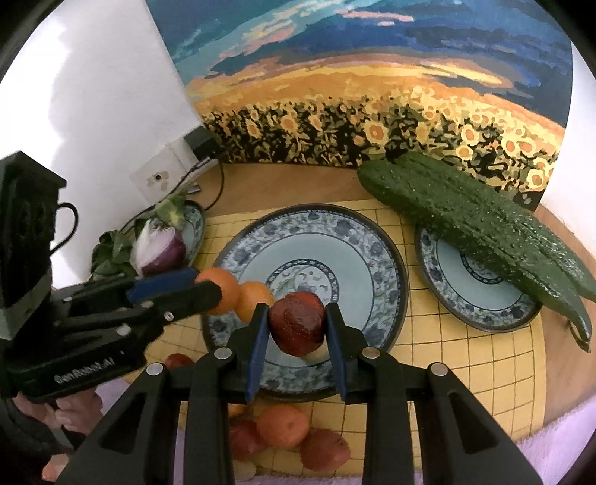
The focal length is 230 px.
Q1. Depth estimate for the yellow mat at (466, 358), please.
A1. 12.2 cm.

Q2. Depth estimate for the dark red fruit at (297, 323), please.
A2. 10.1 cm.

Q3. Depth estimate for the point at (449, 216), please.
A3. 13.9 cm.

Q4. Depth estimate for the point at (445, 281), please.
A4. 15.6 cm.

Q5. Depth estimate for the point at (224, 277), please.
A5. 15.1 cm.

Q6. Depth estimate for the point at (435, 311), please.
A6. 15.1 cm.

